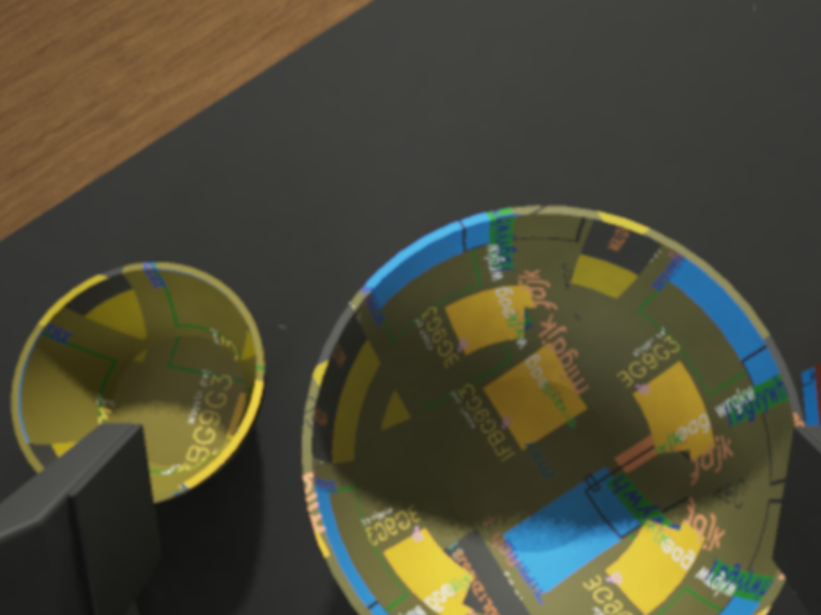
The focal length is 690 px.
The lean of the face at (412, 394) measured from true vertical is 41°.
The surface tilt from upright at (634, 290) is 16°.
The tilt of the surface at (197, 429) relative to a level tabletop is 0°.
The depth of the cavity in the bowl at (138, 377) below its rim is 0.04 m.
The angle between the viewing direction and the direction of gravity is 19°.
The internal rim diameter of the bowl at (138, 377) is 0.08 m.
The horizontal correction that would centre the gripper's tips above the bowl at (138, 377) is 0.12 m.
